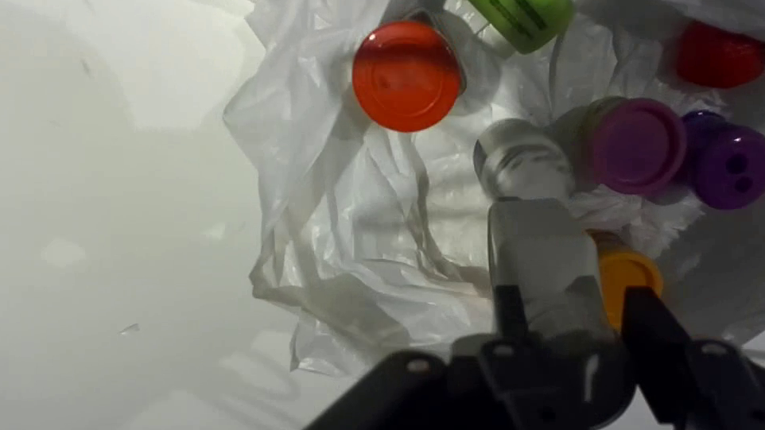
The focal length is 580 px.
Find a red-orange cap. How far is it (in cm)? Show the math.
Position in the image: (405, 60)
Opposite edges: (376, 28), (433, 124)
Apparent span = √((433 - 376)² + (124 - 28)²) = 112 px
True span ≈ 4.3 cm
Distance from the camera = focal length · true span / apparent span = 580 · 4.3 / 112 = 22.3 cm
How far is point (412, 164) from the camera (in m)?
0.336
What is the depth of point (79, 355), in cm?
41.3
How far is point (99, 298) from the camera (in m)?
0.393
